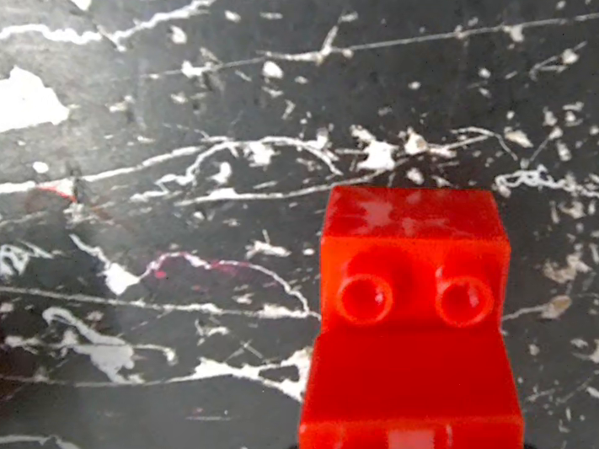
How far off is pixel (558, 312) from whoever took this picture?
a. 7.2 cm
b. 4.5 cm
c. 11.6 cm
c
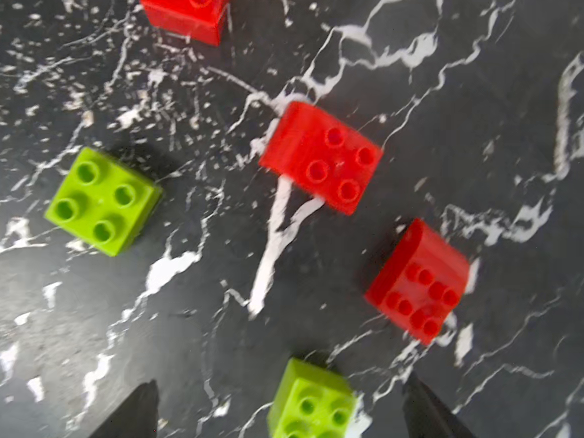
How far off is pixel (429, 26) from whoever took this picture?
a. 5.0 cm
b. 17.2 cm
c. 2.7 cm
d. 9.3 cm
b
